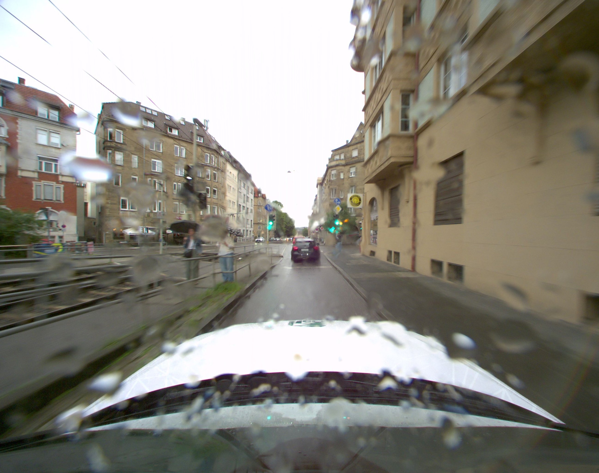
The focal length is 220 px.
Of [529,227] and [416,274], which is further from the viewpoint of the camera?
[416,274]

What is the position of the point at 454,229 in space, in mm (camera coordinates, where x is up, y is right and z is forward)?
(147, 4308, 6411)

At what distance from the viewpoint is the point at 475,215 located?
18.4 ft

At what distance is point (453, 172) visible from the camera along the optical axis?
21.8 feet

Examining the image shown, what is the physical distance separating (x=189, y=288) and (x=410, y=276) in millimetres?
7054

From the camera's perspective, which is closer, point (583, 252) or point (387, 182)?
point (583, 252)

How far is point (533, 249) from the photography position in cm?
419

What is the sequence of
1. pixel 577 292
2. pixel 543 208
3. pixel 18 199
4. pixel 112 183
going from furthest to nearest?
pixel 112 183, pixel 18 199, pixel 543 208, pixel 577 292

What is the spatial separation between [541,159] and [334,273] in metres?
6.65

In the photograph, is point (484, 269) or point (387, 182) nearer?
point (484, 269)

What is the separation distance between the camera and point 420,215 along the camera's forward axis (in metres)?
8.31

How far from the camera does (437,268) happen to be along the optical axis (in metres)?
7.63

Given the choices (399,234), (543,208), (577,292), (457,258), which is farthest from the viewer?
(399,234)

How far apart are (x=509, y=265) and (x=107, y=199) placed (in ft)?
146

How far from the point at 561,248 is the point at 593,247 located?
0.44 m

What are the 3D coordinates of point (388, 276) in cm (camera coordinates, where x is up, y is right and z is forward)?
(-140, 295, 778)

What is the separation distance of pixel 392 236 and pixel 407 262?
6.20ft

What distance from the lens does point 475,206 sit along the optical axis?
5.63 metres

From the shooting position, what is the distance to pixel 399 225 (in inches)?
401

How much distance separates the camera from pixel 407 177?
930 centimetres

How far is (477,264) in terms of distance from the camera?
5536 millimetres

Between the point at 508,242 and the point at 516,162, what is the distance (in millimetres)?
1591

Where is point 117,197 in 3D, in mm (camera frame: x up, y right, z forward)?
(5732, -28337, 34117)
